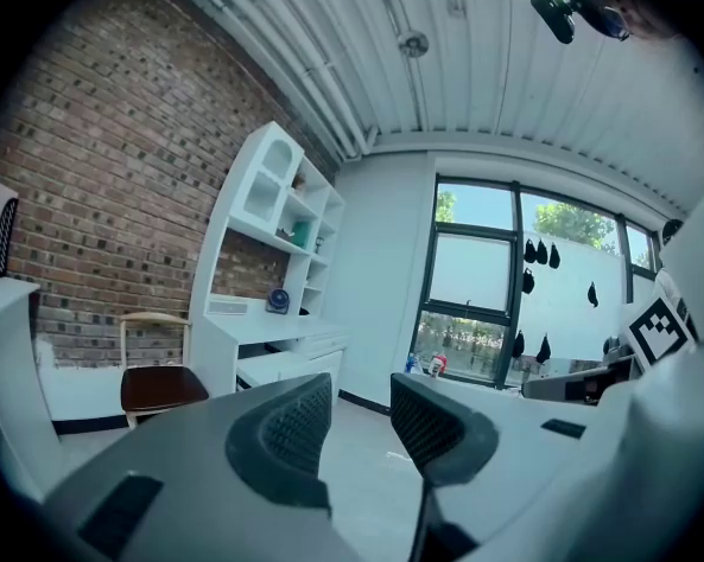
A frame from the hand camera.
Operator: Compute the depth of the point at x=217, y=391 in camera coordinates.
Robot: ~60.7 centimeters
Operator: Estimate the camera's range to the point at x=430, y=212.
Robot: ~152.1 centimeters
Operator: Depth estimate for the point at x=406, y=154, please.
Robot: ~173.9 centimeters
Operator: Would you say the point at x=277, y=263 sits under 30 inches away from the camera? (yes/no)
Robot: no
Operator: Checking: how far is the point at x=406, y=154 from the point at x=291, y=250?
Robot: ~165.2 centimeters
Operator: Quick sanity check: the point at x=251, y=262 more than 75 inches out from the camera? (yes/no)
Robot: no
